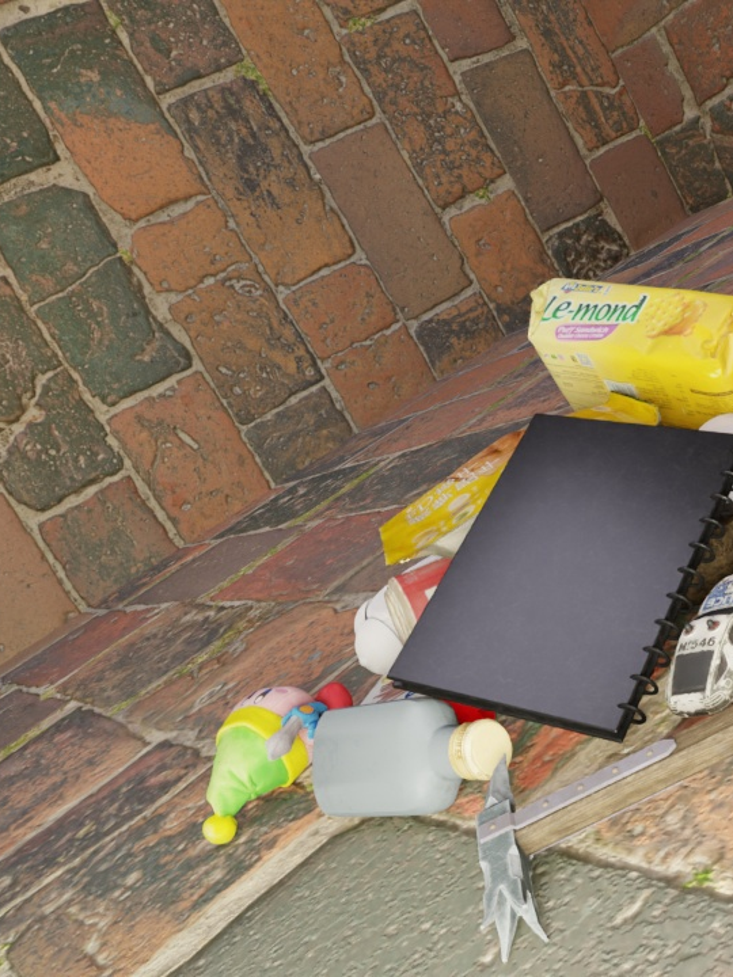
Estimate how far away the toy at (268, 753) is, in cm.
95.0
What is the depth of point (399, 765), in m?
0.759
